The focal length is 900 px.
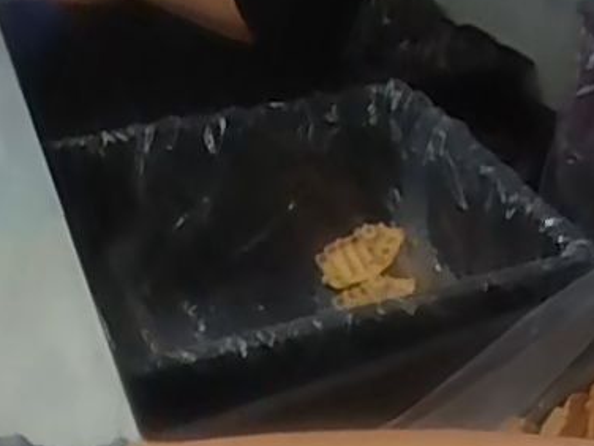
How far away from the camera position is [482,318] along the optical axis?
2.424 feet

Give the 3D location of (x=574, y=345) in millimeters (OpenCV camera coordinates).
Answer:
(225, 99, 729)

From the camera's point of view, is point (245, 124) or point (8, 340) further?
point (245, 124)

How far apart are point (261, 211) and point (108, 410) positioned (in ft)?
2.03

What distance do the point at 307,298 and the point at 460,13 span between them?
1785mm

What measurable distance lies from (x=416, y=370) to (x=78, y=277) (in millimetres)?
267

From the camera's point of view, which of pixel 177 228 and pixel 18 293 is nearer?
pixel 18 293

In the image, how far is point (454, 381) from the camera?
703mm

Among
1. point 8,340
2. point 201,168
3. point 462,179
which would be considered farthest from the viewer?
point 201,168

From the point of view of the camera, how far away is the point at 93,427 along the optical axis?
1.721 feet

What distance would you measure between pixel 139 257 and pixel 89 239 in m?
0.06

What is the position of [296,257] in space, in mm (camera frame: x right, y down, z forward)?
(-1, 44, 1162)

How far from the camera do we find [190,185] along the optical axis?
42.47 inches

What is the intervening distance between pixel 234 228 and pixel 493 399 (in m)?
0.48

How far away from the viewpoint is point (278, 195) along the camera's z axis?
44.63 inches

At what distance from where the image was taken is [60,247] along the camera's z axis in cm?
69.2

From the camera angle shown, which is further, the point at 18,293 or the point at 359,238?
the point at 359,238

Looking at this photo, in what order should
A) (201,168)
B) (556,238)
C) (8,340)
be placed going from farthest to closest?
(201,168), (556,238), (8,340)

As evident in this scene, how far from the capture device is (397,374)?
27.43 inches

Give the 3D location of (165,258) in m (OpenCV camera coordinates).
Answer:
(-0.157, 0.042, 1.073)

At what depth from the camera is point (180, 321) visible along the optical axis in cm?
108.2

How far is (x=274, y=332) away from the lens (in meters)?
0.72

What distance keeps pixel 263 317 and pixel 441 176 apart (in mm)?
285
